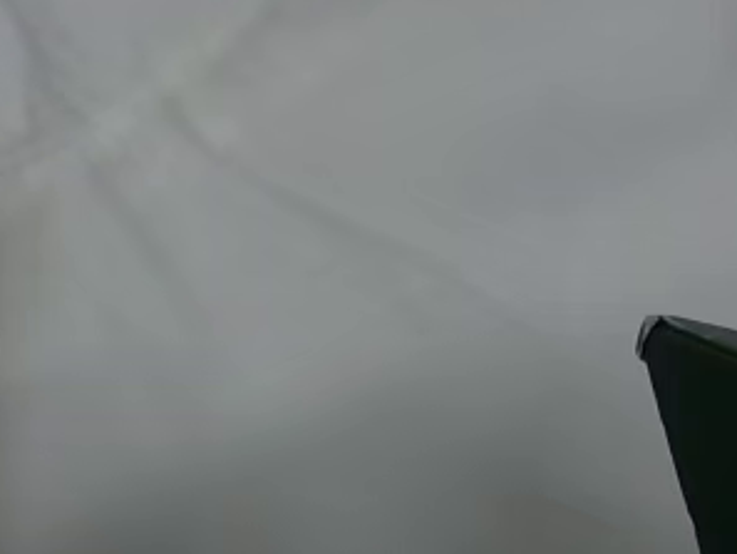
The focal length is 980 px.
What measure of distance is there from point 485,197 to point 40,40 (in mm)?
78

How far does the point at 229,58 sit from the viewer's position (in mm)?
165

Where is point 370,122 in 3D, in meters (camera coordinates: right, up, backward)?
(0.000, 0.026, -0.168)

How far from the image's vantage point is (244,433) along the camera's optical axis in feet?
0.452

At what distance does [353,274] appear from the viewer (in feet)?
0.521

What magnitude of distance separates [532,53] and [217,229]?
65 millimetres

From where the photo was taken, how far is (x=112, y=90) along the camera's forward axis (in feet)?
0.514

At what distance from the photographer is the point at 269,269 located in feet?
0.507

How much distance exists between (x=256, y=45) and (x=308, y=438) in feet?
0.228

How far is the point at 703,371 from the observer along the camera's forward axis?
9.8cm

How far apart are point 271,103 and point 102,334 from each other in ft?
0.164

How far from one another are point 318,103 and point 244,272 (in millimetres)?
34

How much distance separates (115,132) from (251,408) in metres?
0.051

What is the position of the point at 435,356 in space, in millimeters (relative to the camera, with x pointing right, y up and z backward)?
(10, -12, -154)

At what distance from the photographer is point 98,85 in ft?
0.513

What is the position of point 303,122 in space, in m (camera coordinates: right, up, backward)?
(-0.011, 0.026, -0.165)

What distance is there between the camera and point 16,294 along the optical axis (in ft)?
0.457

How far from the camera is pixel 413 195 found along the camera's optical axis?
0.540 feet
